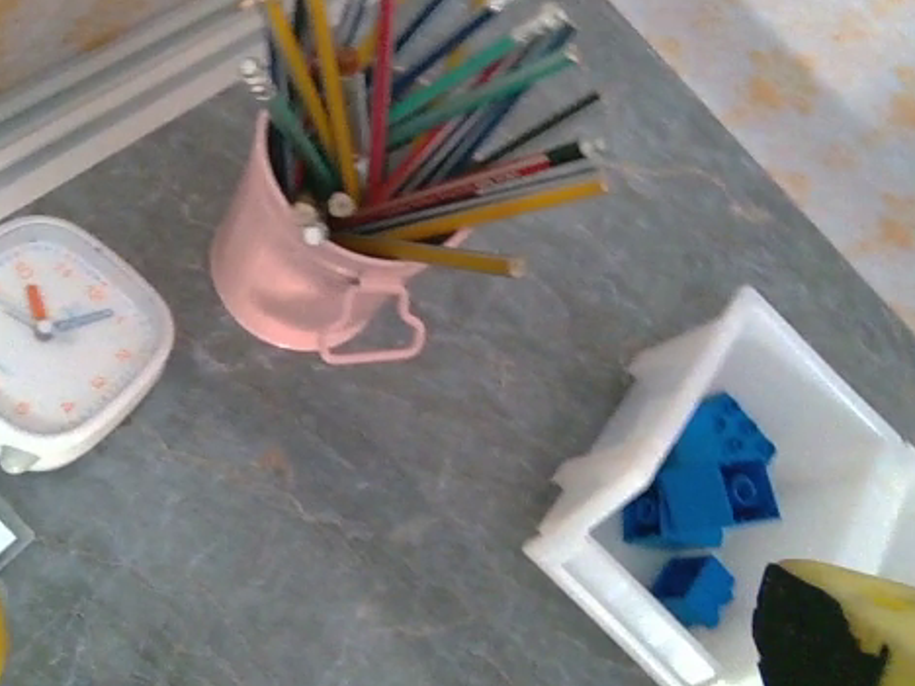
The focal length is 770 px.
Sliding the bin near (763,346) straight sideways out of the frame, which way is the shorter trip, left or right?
Right
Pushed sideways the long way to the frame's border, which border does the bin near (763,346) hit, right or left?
Left
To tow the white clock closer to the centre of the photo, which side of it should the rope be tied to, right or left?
Right
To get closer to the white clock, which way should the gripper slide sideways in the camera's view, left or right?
Left
